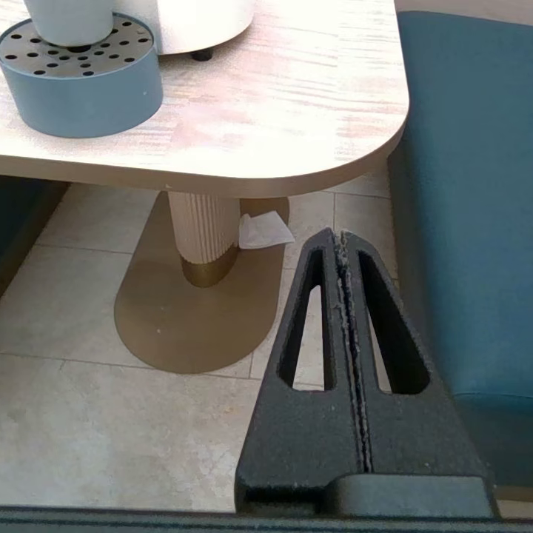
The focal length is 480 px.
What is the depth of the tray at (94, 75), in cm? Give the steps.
Real size ≈ 11.3 cm
Opposite edges: (6, 82), (159, 71)
Apparent size = √((159 − 6)² + (82 − 71)²) = 153 px
Depth = focal length × real size ÷ apparent size = 480 × 11.3 ÷ 153 = 35.5 cm
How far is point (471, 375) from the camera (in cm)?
60.6
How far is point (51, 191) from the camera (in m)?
1.267
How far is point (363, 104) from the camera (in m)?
0.434
